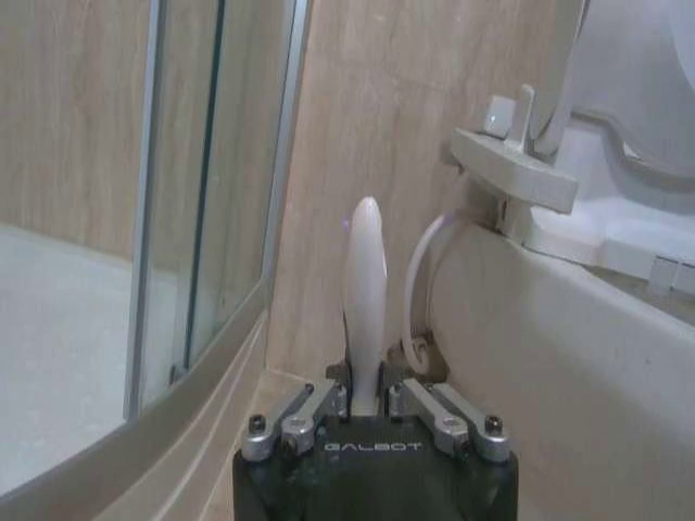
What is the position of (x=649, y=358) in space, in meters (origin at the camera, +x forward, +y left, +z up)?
(0.287, -0.247, -0.056)

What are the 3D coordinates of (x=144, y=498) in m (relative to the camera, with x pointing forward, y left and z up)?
(0.477, 0.274, -0.234)

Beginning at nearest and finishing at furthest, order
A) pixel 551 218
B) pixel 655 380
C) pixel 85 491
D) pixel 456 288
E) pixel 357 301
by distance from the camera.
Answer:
pixel 357 301 < pixel 655 380 < pixel 85 491 < pixel 551 218 < pixel 456 288

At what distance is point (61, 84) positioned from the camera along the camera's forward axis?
32.91 inches

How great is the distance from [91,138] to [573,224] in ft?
3.33

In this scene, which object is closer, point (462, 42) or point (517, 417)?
point (517, 417)

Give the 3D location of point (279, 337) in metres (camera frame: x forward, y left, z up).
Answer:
(0.889, 0.173, -0.132)

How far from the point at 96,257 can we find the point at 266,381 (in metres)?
0.47

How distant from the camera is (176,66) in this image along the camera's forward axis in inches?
16.34

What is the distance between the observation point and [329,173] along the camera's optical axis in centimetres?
83.5

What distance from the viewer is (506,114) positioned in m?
0.66

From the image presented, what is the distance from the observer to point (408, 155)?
82.8 centimetres

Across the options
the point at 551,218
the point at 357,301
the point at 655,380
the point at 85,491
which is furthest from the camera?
the point at 551,218

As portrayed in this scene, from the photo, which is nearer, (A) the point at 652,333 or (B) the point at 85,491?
(A) the point at 652,333

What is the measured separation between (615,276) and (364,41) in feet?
1.98

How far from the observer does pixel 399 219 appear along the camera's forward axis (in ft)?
2.79

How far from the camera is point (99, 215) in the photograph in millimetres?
875

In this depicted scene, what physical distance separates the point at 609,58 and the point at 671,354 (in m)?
0.33

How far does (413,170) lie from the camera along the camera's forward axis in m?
0.83

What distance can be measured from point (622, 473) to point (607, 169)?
13.44 inches

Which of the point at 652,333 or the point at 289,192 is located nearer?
the point at 652,333

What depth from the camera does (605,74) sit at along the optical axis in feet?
1.52

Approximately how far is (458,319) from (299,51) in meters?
0.55
